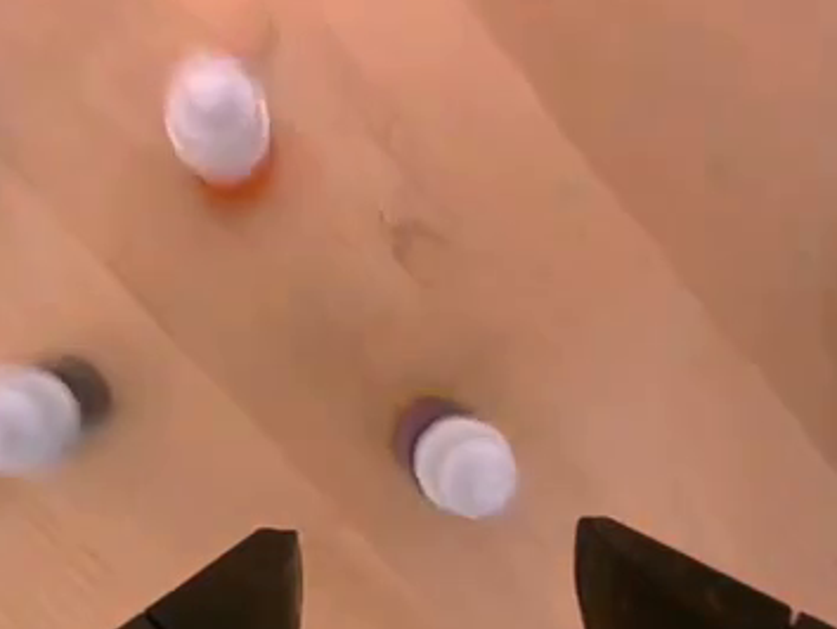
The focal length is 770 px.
To grab the white cap near 462,455 from the side while staying clear of the bottle near 24,414, approach from its left or right side, camera's view?
right
Reading across the image the way English is read, which one comes earlier, the white cap near 462,455 or the bottle near 24,414?
the bottle
